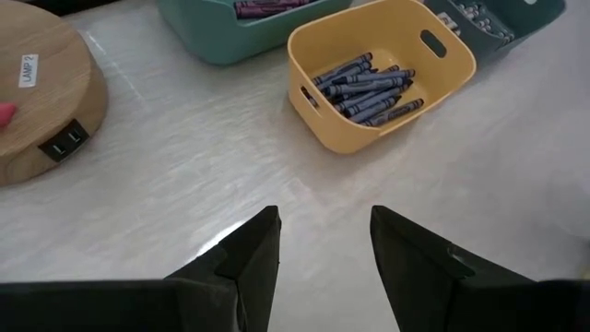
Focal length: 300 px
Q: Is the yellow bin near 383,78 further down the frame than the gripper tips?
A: no
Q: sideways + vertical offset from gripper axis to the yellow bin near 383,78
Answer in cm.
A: 7 cm right / 4 cm up
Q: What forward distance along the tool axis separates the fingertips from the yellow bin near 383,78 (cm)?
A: 21 cm
